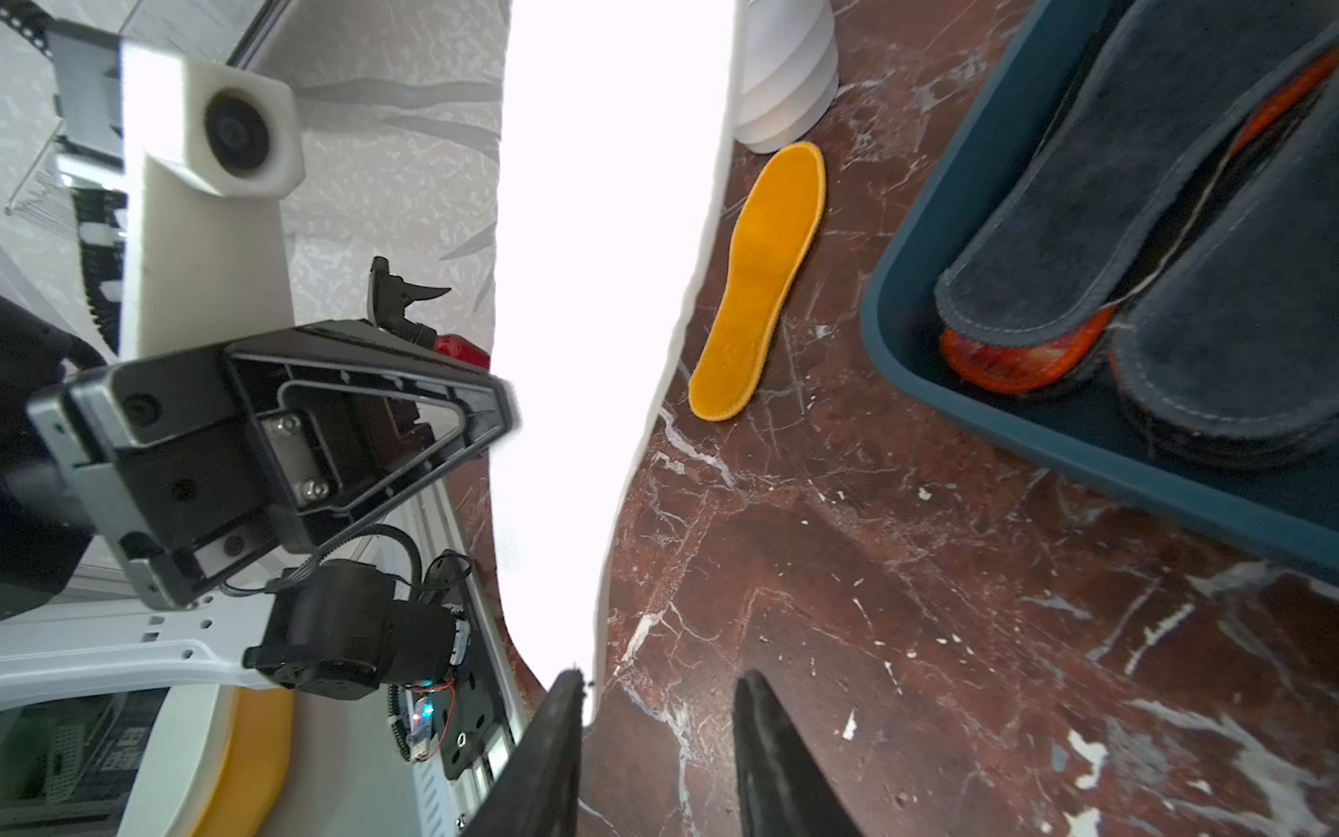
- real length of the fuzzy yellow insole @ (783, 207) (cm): 23.5
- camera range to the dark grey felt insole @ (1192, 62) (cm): 20.2
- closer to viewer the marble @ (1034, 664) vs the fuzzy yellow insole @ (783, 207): marble
